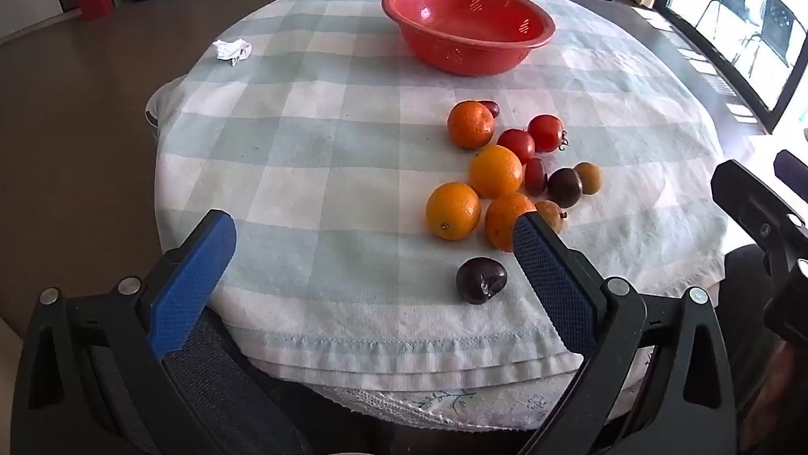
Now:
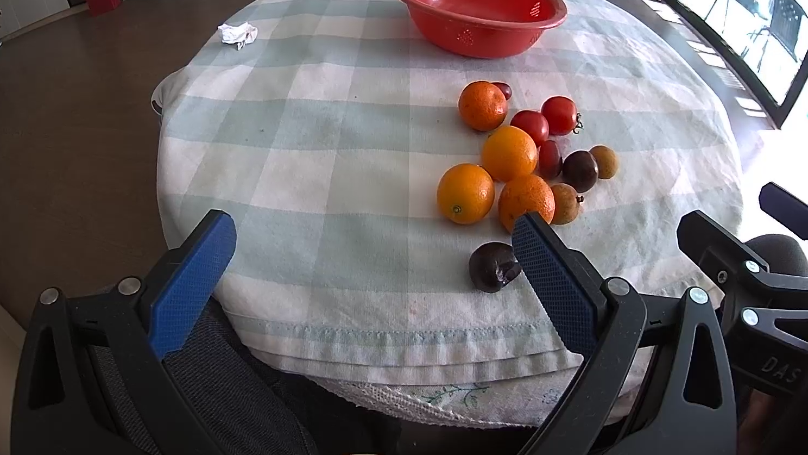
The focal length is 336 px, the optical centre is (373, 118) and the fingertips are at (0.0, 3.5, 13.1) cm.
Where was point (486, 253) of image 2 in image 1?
[473, 267]
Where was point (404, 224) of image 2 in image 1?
[394, 240]
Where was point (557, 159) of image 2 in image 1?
[542, 176]
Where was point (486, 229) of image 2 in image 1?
[473, 244]
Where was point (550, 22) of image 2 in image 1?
[538, 41]
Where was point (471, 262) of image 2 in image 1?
[458, 276]
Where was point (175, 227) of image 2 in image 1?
[173, 241]
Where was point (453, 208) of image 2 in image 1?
[441, 225]
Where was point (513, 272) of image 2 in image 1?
[498, 285]
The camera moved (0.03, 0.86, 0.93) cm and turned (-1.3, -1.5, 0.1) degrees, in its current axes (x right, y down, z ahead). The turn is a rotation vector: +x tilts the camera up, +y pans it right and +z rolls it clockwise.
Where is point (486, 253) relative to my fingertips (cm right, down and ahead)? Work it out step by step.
Same point in image 1: (473, 267)
Lens distortion: too large to triangulate
Estimated depth ~ 16.6 cm
Right of the camera ~ 6.2 cm
Down from the camera ~ 7.4 cm
From the fingertips = (right, down, depth) - fingertips = (6.2, 7.4, 16.6) - (0.0, 3.5, 13.1) = (6.2, 3.9, 3.5) cm
Is that point where the fingertips would close? no
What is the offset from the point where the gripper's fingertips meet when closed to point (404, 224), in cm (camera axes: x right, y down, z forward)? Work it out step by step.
Same point in image 1: (394, 240)
Lens distortion: small
Corrected for the turn = (394, 240) rotated by (1.3, 1.5, -0.1) degrees = (403, 232)
Disparity in y = 232 - 224 = 8 px, too small to triangulate
Estimated depth ~ 20.3 cm
Right of the camera ~ 1.9 cm
Down from the camera ~ 6.7 cm
From the fingertips = (right, down, depth) - fingertips = (1.9, 6.7, 20.3) - (0.0, 3.5, 13.1) = (1.9, 3.2, 7.2) cm
Is that point where the fingertips would close? no
